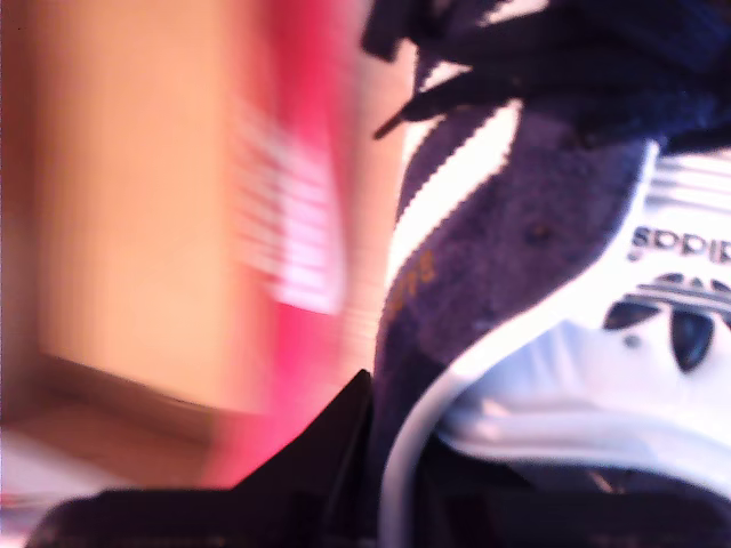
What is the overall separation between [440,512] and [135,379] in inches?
12.90

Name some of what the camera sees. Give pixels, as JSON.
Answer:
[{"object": "box", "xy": [302, 171]}]

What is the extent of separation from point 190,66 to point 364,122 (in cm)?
11.7

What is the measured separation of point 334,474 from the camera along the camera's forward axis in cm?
8.3

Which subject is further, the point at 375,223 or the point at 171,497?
the point at 375,223

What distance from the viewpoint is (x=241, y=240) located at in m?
0.308

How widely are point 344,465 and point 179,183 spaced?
27.7 centimetres

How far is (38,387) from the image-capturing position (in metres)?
0.382

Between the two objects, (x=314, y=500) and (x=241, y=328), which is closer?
(x=314, y=500)

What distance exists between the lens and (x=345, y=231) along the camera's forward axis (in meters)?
0.285

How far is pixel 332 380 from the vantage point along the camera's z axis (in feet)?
0.964

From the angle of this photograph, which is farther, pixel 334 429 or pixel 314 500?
pixel 334 429

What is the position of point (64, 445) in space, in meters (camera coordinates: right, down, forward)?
(-0.211, 0.118, 0.357)

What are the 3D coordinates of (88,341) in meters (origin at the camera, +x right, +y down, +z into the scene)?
(-0.198, 0.048, 0.365)

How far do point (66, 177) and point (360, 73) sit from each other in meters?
0.222

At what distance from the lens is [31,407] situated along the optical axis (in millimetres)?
381

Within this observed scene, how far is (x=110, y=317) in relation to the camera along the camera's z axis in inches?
14.07

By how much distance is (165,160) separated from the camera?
32.5cm
